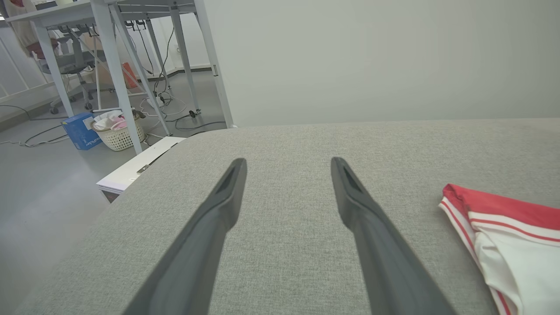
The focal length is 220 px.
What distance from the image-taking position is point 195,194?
310 mm

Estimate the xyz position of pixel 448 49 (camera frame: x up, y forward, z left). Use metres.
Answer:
(0.251, 0.522, -0.422)

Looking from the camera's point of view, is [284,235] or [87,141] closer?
[284,235]

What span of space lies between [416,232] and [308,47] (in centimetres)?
52.9

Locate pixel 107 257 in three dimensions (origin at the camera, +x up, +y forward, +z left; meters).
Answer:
(-0.128, 0.240, 0.202)

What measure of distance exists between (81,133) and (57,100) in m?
1.692

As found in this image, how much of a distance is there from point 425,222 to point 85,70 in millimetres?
3115

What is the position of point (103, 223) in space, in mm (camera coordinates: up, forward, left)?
(-107, 295, 253)

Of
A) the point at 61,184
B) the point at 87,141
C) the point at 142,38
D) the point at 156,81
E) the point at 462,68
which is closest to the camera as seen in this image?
the point at 462,68

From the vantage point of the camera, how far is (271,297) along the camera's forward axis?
0.185 m

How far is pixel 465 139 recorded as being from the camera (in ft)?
1.116

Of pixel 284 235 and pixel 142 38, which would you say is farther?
pixel 142 38

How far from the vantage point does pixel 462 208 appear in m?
0.216

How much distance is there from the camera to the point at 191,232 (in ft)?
0.215

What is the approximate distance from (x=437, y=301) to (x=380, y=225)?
2.4 cm

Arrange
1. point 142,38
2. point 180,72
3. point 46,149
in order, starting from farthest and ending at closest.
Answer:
point 180,72 > point 142,38 > point 46,149

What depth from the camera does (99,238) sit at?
27.0 centimetres

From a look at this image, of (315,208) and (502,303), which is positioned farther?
(315,208)

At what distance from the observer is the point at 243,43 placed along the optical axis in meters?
0.619

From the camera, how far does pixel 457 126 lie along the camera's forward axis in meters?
0.389

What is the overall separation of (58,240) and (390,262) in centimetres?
121.0

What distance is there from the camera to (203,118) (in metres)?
1.579

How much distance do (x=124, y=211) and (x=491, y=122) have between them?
25.83 inches
